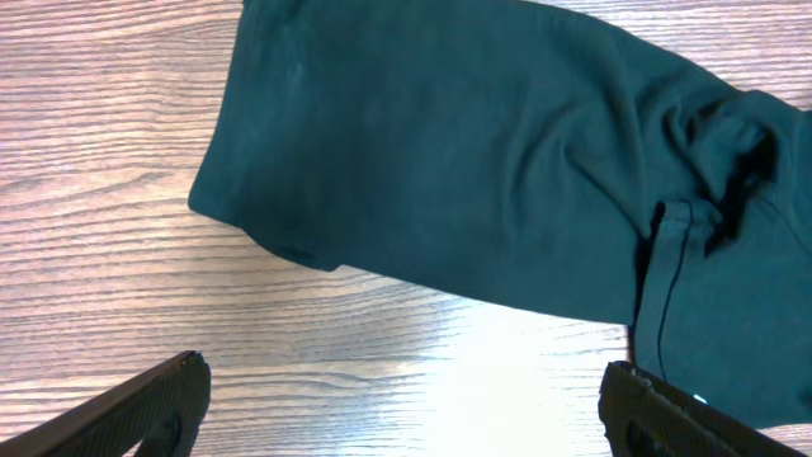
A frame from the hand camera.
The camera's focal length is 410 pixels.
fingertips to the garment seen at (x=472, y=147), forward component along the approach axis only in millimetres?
~174 mm

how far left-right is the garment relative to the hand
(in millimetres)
right: 40 mm

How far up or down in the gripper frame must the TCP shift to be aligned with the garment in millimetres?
up: 7 mm

